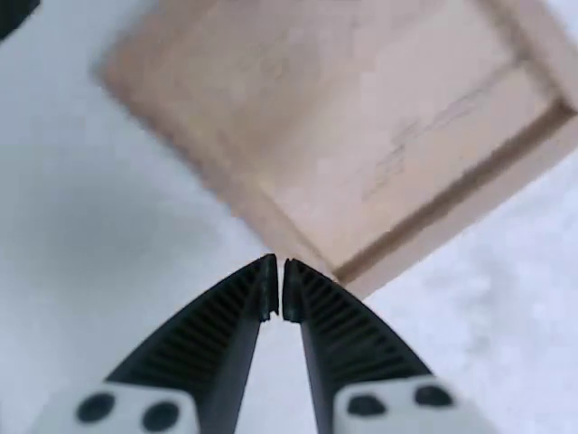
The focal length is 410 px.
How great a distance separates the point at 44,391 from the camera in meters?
0.183

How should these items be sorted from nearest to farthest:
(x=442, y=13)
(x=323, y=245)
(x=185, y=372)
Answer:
1. (x=185, y=372)
2. (x=442, y=13)
3. (x=323, y=245)

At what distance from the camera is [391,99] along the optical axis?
0.144 meters

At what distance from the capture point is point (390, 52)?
5.49 inches

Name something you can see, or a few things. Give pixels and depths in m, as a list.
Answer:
- tray (362, 136): 0.148 m

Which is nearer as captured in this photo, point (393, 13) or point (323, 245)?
point (393, 13)

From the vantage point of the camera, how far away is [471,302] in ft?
0.550

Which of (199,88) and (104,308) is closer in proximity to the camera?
(199,88)

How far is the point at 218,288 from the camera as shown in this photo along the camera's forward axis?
0.111 metres

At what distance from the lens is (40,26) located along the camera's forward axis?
135mm

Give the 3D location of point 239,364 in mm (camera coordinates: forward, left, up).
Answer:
(101, 15, -36)

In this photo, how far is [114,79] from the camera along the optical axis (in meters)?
0.141

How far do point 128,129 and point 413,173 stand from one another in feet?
0.344

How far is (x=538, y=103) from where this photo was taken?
144 mm

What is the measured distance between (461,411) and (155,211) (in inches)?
4.84

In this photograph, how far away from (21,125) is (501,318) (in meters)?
0.199

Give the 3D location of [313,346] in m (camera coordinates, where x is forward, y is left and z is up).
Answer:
(0.092, -0.003, -0.029)

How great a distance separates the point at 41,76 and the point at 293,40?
8.8cm
